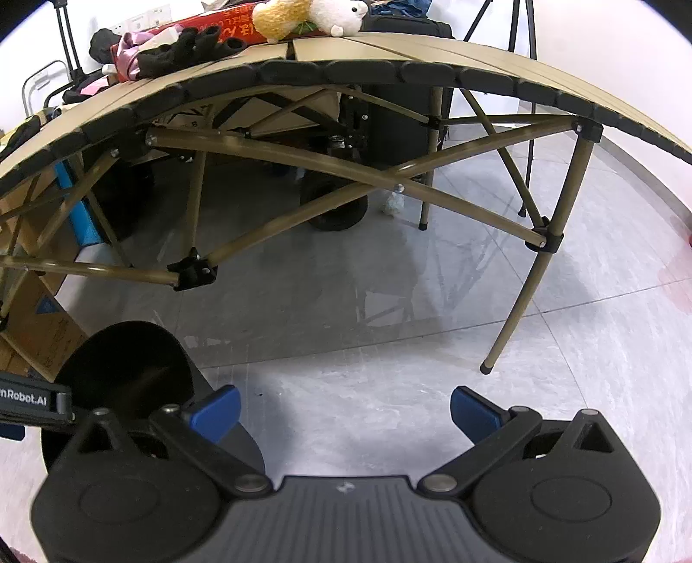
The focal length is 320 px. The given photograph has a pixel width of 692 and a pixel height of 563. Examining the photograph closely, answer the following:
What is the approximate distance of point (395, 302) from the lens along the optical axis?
0.666 meters

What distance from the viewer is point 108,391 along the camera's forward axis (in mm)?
328

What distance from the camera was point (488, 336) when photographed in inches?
23.86

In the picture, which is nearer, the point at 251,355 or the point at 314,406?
the point at 314,406

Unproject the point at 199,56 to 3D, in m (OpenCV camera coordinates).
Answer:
(-0.116, -0.201, 0.171)

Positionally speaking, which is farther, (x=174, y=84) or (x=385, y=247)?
(x=385, y=247)

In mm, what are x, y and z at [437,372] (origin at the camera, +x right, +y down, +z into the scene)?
(164, 107, 564)

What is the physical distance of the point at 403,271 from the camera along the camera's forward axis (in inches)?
28.37

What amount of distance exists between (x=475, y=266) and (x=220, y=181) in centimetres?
90.6

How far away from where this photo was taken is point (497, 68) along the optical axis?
126 mm

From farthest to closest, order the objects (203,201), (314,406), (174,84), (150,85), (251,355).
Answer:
(203,201) → (251,355) → (314,406) → (150,85) → (174,84)

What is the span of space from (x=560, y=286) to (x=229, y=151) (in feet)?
2.610

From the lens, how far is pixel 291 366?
57.9 centimetres

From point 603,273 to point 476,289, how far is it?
46.2 centimetres

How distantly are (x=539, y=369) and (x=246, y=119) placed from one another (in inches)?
32.18

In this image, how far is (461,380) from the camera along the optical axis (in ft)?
1.804

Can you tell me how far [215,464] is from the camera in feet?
0.199

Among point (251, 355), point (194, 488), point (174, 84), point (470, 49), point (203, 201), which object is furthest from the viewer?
point (203, 201)

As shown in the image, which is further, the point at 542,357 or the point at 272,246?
the point at 272,246

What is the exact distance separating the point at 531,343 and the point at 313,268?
0.509m

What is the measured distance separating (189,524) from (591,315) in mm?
860

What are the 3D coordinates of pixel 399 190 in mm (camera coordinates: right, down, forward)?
(42, -100, 248)

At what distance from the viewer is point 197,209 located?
0.323 meters
